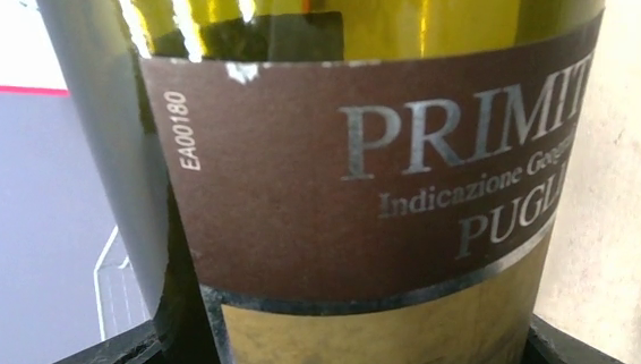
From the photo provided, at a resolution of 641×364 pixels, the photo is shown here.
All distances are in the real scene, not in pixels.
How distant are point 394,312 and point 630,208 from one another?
205 millimetres

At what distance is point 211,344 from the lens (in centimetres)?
6.5

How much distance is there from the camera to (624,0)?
21.6cm

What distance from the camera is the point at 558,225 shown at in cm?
24.0

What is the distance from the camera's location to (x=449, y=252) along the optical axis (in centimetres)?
5.4

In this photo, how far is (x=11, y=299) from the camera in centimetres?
58.0

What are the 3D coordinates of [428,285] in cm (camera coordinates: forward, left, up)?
(5.6, -1.3, -1.2)

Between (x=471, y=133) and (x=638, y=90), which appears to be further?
(x=638, y=90)

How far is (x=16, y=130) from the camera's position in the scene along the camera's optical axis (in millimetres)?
554

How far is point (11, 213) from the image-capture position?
56.5cm

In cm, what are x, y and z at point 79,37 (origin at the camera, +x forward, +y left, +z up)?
(5.3, 2.4, 1.4)

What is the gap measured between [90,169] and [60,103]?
0.077 m

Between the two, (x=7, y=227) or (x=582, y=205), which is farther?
(x=7, y=227)

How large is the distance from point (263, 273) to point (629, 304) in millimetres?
221

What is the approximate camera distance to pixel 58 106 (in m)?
0.568

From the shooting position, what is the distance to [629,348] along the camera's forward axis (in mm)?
207

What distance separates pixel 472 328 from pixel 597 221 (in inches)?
7.80

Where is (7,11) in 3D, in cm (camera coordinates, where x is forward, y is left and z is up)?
(44.3, 25.5, 13.8)

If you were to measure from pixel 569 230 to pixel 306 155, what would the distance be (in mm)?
229

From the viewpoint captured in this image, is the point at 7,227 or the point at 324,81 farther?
the point at 7,227

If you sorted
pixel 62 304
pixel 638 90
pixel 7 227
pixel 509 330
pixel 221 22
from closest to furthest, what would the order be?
pixel 221 22
pixel 509 330
pixel 638 90
pixel 7 227
pixel 62 304

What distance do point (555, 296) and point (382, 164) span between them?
23.4 cm

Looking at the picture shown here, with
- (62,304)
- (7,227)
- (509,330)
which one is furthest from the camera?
(62,304)
